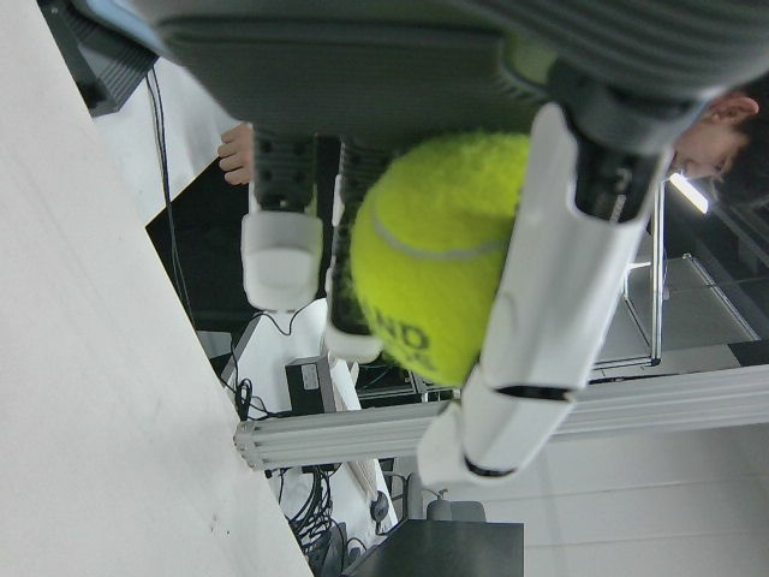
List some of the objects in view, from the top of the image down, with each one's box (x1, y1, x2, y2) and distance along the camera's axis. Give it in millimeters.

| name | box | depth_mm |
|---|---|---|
| black box | [285, 356, 335, 416] | 1135 |
| black cable | [234, 379, 252, 422] | 915 |

